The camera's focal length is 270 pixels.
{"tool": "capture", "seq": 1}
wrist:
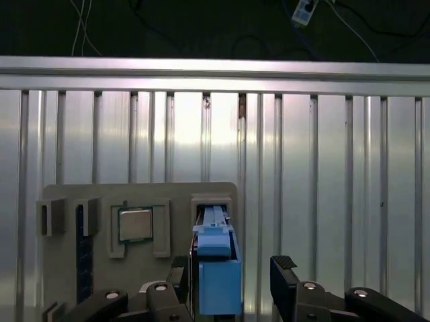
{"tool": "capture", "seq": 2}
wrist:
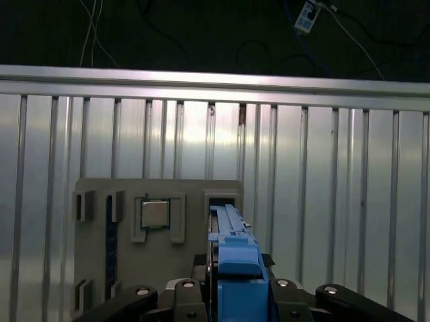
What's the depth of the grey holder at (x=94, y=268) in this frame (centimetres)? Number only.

32.4

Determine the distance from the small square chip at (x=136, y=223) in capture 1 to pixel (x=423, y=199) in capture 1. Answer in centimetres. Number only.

31.9

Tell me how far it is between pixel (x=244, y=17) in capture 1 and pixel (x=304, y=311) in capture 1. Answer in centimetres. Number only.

126.1

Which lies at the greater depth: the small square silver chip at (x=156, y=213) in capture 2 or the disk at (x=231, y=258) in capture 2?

small square silver chip

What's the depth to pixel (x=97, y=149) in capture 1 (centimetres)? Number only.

29.3

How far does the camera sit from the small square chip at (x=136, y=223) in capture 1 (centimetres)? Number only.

27.2

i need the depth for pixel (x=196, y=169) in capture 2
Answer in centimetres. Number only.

34.0

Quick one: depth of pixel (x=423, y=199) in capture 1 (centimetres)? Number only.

29.9

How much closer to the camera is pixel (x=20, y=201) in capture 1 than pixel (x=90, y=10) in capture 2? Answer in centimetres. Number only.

90.1

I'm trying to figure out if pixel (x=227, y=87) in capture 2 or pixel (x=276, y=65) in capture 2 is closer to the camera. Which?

pixel (x=227, y=87) in capture 2

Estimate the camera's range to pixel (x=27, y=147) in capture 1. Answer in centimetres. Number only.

29.1

